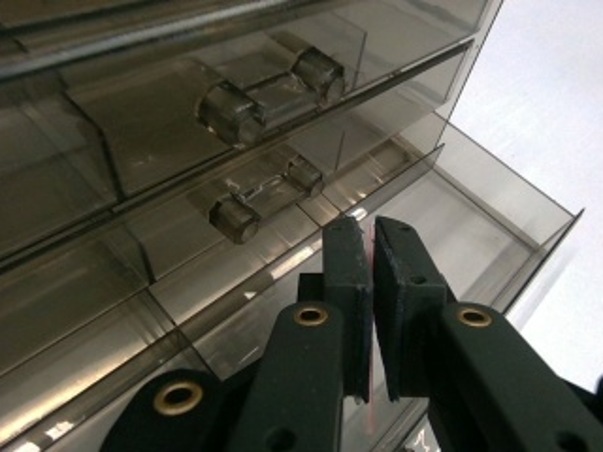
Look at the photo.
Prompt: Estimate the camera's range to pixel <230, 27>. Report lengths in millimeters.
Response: About 76 millimeters from the camera.

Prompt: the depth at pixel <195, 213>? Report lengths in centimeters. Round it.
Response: Maybe 11 centimeters.

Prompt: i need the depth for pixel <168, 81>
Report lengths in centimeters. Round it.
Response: Close to 7 centimeters.

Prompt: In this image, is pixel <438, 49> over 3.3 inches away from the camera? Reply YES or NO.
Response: YES

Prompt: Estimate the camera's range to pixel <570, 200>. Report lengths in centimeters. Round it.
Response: It's 21 centimeters away.

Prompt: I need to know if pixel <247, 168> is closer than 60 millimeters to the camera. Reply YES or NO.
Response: NO

